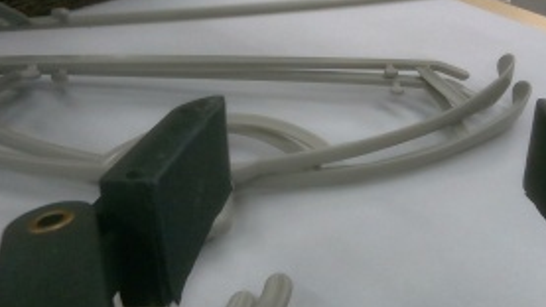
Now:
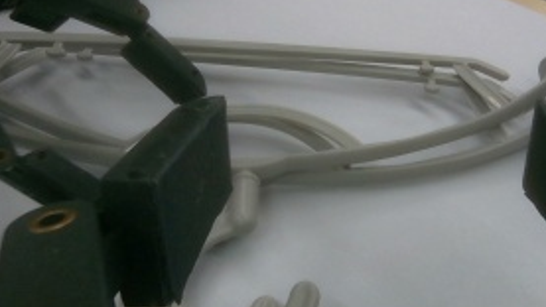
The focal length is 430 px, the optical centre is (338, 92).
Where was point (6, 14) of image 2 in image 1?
out of view
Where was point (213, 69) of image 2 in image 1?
[185, 84]
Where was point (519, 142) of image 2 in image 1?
[481, 136]
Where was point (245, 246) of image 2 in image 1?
[221, 247]
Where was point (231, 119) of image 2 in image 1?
hidden
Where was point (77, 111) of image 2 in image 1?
[54, 129]
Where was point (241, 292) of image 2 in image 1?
[218, 289]
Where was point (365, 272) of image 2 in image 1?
[336, 263]
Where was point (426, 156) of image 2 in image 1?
[393, 153]
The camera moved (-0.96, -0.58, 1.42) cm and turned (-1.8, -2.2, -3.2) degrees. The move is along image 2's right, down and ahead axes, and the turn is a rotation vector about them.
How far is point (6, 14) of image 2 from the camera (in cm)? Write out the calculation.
In image 1: out of view, so can't triangulate
Estimated depth ≈ 32.7 cm
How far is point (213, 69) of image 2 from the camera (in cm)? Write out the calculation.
In image 1: (185, 84)
Lens distortion: small
Corrected for the turn = (185, 84) rotated by (1.8, 2.2, 3.2) degrees = (204, 63)
Disparity in x = 204 - 213 = -9 px, too small to triangulate
Estimated depth ≈ 30.3 cm
